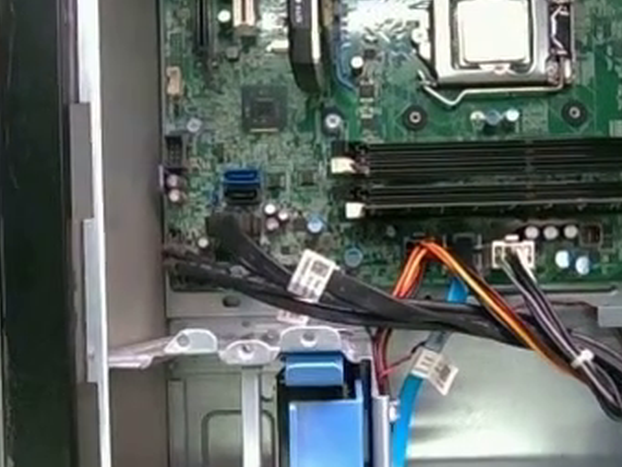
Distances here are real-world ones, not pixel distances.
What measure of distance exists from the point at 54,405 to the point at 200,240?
0.155 meters

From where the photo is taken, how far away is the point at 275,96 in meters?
0.354

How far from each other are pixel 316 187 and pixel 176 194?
6.5cm

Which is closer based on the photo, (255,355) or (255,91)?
(255,355)

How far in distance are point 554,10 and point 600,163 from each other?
0.248 feet

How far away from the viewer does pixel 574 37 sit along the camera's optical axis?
349 millimetres

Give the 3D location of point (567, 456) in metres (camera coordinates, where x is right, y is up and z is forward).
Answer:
(0.127, -0.111, 0.350)

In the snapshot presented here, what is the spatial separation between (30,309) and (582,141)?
0.835 feet

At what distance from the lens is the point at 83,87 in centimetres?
20.4

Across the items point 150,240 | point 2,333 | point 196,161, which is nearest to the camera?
point 2,333

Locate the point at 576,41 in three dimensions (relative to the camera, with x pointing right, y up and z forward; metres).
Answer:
(0.126, 0.090, 0.349)

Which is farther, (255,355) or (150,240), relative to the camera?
(150,240)

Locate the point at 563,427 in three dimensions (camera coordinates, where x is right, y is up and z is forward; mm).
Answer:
(126, -96, 352)

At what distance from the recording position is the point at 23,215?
19.6 centimetres

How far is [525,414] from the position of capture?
0.353 m

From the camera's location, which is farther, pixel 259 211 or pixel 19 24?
pixel 259 211

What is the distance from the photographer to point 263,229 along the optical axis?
347 millimetres

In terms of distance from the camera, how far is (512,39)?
13.66 inches

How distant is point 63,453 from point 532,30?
10.87 inches

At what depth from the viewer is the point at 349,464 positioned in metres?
0.203

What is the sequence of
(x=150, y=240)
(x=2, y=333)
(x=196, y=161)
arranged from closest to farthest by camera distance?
(x=2, y=333), (x=150, y=240), (x=196, y=161)

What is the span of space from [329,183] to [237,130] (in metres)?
0.051

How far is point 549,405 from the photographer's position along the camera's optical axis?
353mm
